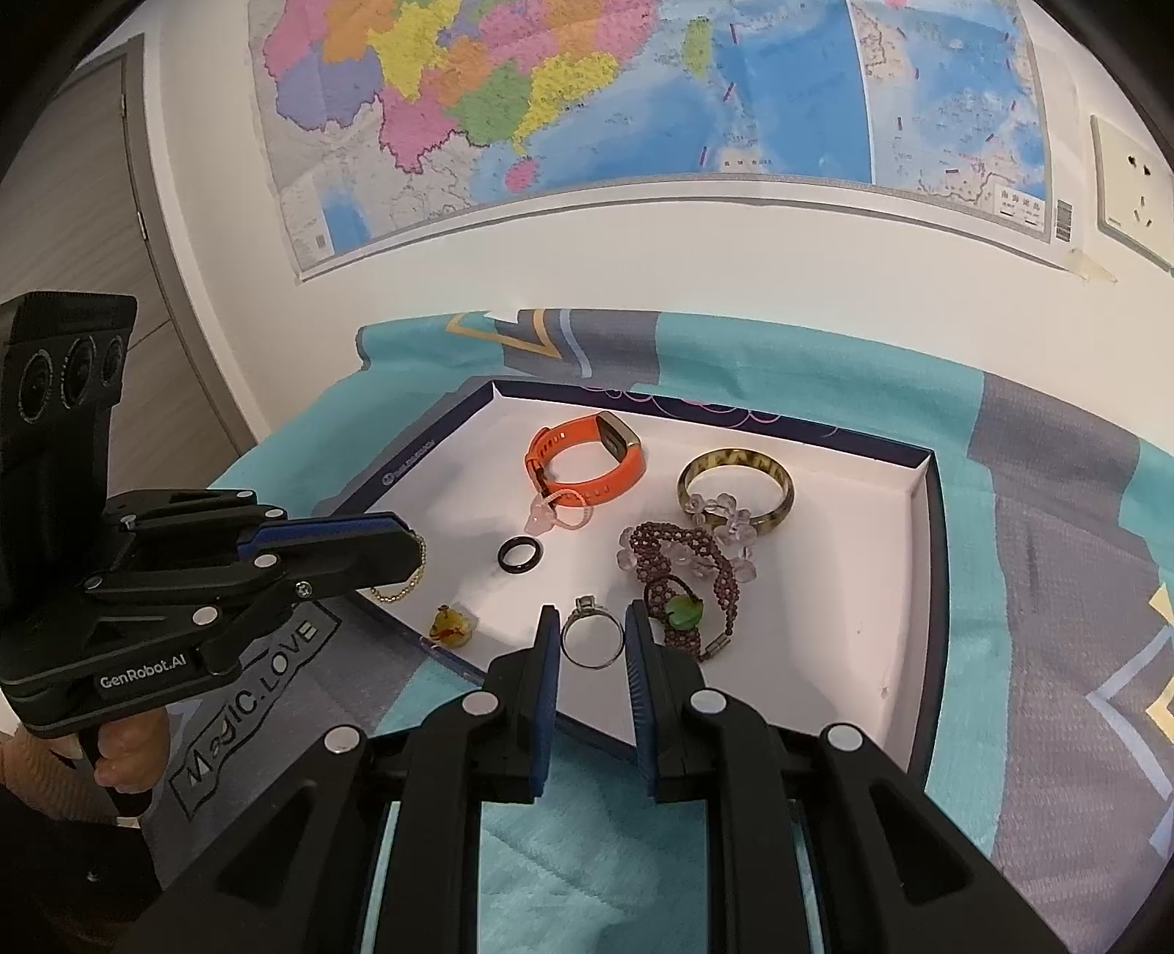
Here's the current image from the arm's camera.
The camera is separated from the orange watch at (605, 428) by 26 cm.
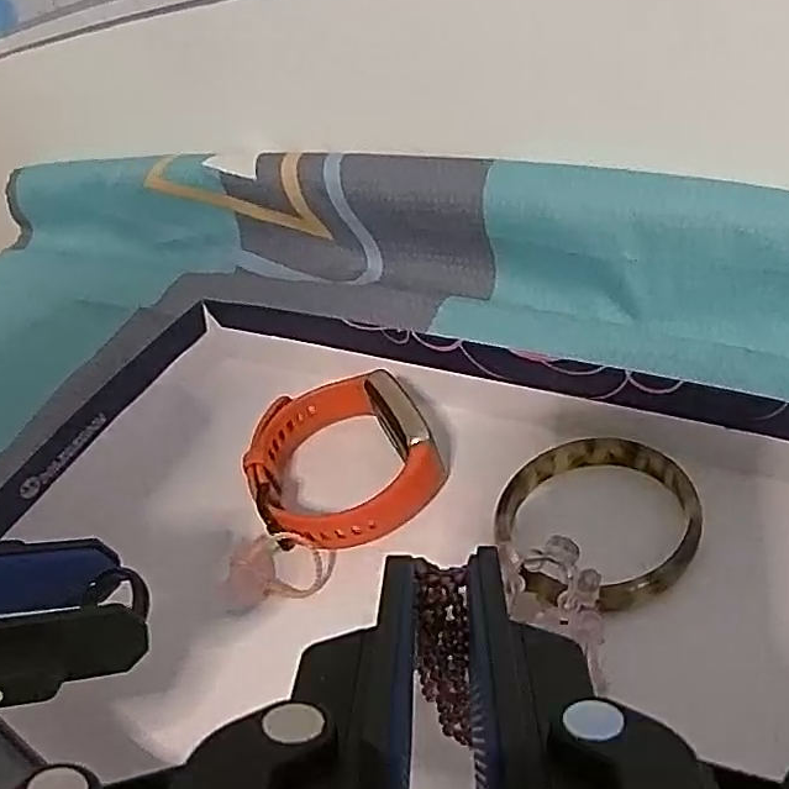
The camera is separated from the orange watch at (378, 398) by 26 cm.
